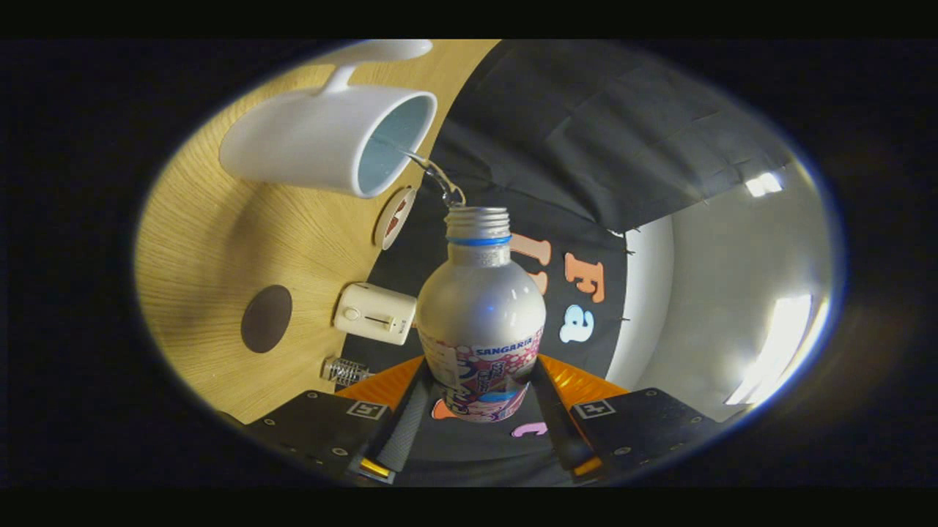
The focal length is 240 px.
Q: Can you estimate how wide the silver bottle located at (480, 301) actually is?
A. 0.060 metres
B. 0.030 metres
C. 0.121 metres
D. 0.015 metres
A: A. 0.060 metres
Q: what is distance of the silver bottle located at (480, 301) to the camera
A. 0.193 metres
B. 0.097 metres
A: B. 0.097 metres
